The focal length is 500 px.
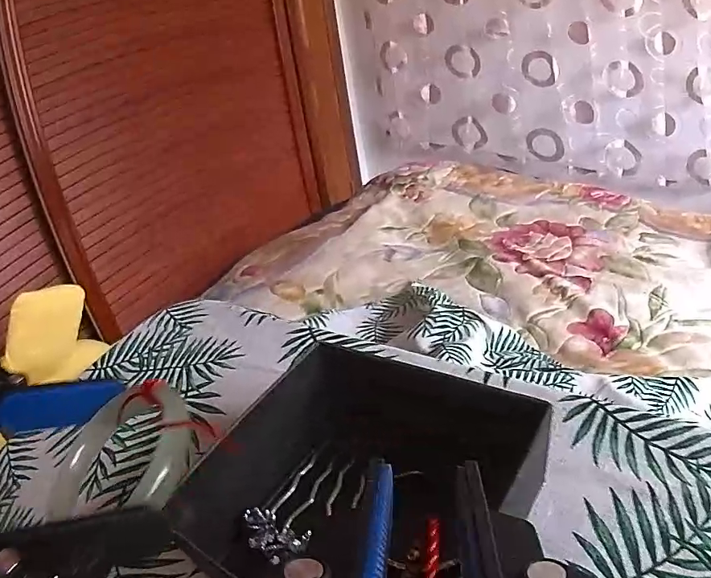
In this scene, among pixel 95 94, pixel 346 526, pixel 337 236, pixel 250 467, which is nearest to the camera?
pixel 346 526

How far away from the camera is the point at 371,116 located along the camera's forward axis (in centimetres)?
226.9

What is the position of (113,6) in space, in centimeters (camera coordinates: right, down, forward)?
(-49.6, -57.5, 78.7)

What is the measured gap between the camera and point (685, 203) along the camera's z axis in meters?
1.631

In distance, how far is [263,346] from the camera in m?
0.378

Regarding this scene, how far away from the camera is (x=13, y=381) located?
160 mm

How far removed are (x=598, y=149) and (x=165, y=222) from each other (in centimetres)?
160.0

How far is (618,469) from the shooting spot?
0.214 metres

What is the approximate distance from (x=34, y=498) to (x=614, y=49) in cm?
200.3

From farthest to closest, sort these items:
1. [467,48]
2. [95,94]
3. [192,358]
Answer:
[467,48] → [95,94] → [192,358]

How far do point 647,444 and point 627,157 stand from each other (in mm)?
1833

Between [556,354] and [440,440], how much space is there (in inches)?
21.35

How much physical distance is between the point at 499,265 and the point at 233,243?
0.631 m

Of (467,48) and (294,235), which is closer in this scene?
(294,235)

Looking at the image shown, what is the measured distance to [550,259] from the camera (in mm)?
965

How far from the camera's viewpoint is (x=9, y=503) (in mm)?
283

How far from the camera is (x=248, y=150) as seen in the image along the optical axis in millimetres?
1181

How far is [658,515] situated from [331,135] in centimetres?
218.9

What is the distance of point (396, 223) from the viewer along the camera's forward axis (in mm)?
1167

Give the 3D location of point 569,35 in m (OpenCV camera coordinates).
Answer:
(0.762, -0.997, 1.587)

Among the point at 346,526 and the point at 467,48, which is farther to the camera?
the point at 467,48

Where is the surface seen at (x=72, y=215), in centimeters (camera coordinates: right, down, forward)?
(-53.9, -15.3, 82.6)

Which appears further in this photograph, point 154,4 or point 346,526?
point 154,4
